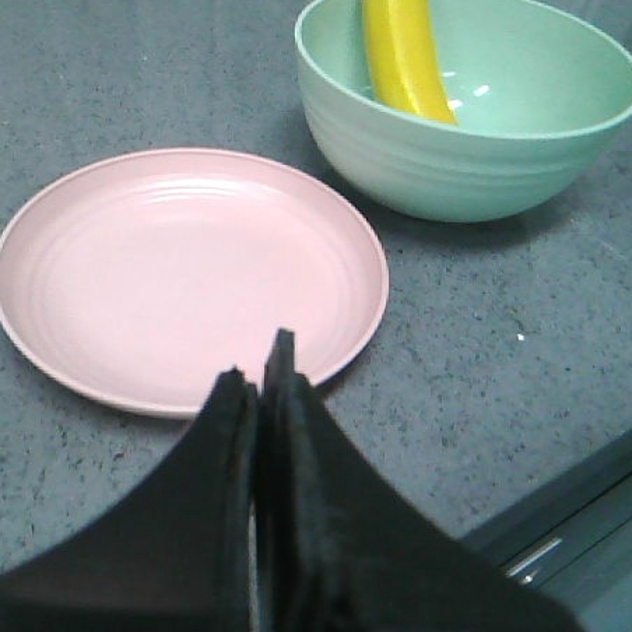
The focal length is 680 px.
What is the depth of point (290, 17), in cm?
64.7
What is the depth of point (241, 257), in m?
0.382
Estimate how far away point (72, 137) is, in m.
0.467
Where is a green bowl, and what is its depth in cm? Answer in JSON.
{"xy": [543, 87], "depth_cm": 45.3}
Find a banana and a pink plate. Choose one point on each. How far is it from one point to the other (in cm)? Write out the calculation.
Banana: pixel (400, 51), depth ~ 42.8 cm
Pink plate: pixel (151, 271), depth ~ 36.8 cm
Gap in the image plane ~ 19.9 cm
Depth gap = 42.8 - 36.8 = 6.0 cm
Distance = sqrt(gap in the image plane**2 + depth gap**2) = sqrt(19.9**2 + 6.0**2) = 20.8 cm
